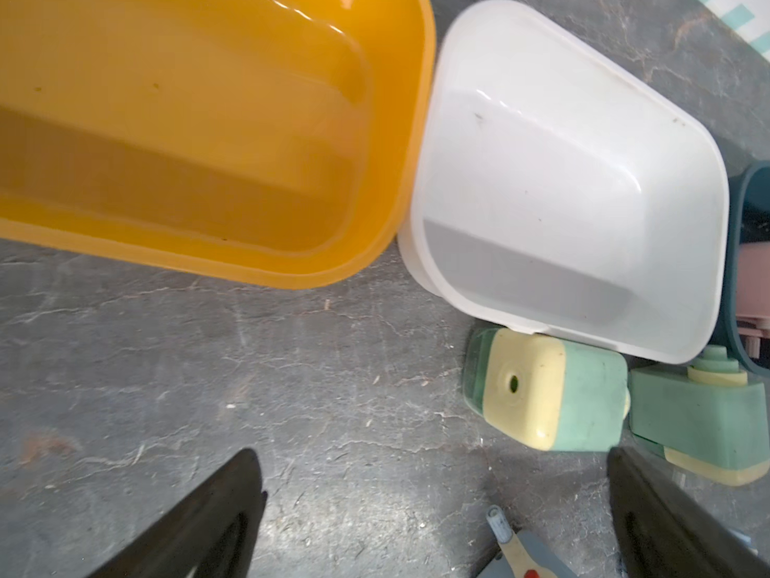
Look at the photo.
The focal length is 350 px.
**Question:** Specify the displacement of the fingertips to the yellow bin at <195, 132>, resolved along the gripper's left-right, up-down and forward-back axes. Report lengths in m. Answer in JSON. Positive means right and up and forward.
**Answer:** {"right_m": -0.122, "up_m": 0.067, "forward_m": 0.131}

